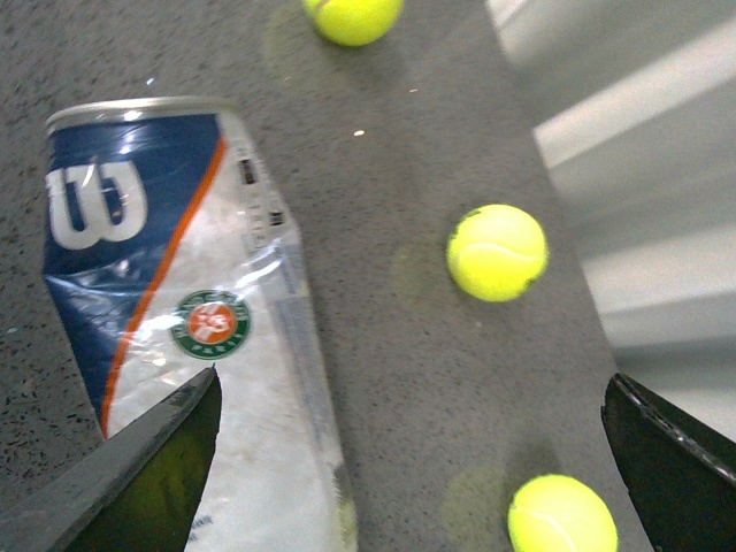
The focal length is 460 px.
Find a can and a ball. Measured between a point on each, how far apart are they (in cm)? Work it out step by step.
Can: at (175, 276), depth ≈ 17.4 cm
Ball: at (497, 246), depth ≈ 30.4 cm
Difference in the image plane ≈ 16.0 cm
Depth difference = 30.4 - 17.4 = 13.0 cm
Distance = sqrt(difference in the image plane^2 + depth difference^2) = sqrt(16.0^2 + 13.0^2) = 20.6 cm
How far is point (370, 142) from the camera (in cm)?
33.3
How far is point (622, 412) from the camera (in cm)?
9.3
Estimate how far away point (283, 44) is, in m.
0.306
